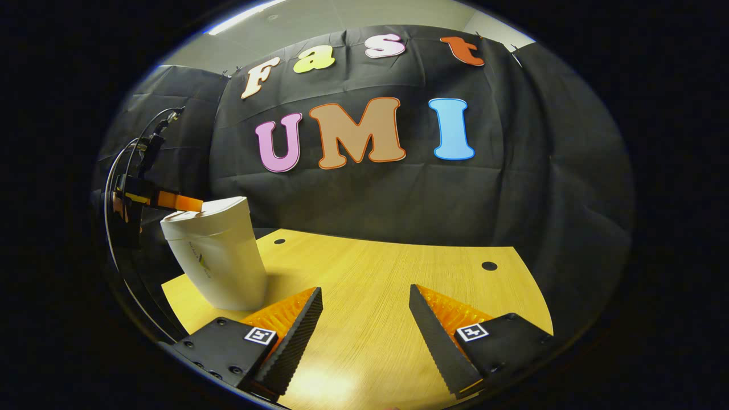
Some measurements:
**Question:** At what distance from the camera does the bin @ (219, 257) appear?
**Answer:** 29.0 centimeters

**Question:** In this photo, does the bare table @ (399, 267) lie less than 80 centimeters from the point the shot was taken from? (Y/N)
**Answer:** Y

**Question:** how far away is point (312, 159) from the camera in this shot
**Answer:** 78.5 centimeters

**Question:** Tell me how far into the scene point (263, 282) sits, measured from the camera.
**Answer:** 44.6 centimeters

